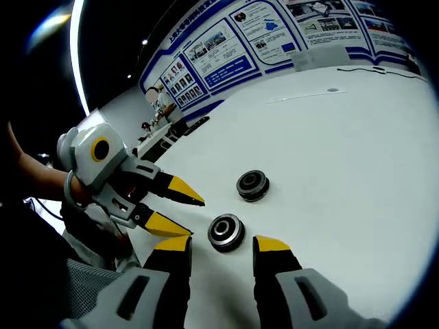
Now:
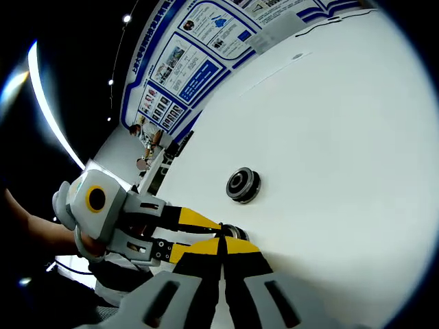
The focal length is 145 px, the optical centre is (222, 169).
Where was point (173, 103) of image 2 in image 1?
[195, 83]
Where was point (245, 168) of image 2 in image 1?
[259, 172]
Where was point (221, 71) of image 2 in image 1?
[252, 71]
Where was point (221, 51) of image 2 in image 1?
[260, 52]
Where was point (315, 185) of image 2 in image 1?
[314, 206]
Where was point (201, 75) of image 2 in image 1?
[232, 67]
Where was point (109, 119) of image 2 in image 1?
[129, 76]
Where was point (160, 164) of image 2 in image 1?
[162, 136]
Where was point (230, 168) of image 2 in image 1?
[241, 166]
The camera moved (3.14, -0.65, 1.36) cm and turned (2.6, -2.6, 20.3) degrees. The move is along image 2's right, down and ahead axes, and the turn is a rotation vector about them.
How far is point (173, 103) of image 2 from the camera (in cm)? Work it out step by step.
Same point in image 1: (195, 83)
Lens distortion: too large to triangulate
Depth by eye ~ 271.2 cm
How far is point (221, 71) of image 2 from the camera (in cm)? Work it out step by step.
Same point in image 1: (252, 71)
Lens distortion: too large to triangulate
Depth by eye ~ 191.3 cm
